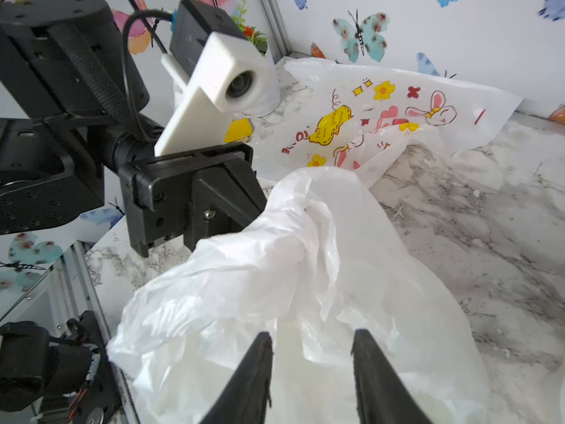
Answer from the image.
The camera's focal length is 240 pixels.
Not the pixel distance, the real one: how far is the point at (468, 264) from the point at (134, 170)?
a: 23.7 inches
b: 14.6 inches
-> b
Is the point at (145, 391) further back in the scene than the point at (536, 321)?
a: No
b: Yes
-> a
Report the depth value at the point at (208, 102).
a: 3.1 inches
b: 1.6 inches
c: 6.0 inches
-> c
Is the point at (134, 170) at a shallower depth than the point at (468, 264)?
a: No
b: Yes
-> b
